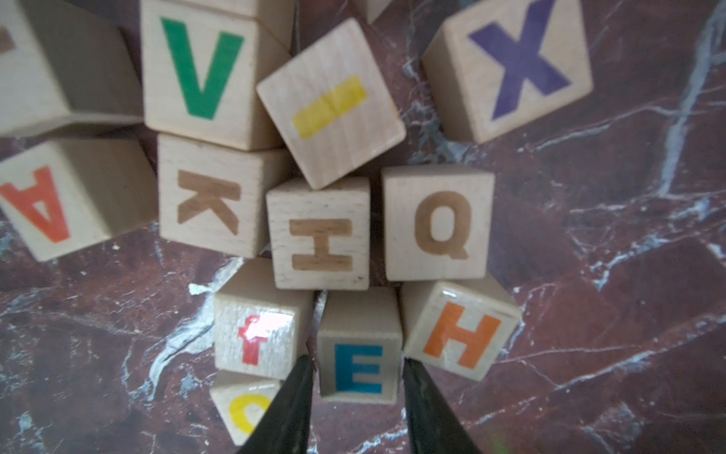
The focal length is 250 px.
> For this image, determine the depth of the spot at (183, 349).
12.9cm
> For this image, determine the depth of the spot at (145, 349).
13.1cm
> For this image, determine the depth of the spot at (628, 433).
13.1cm
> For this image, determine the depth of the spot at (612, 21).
8.3cm
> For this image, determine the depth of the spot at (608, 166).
9.5cm
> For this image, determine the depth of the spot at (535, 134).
9.3cm
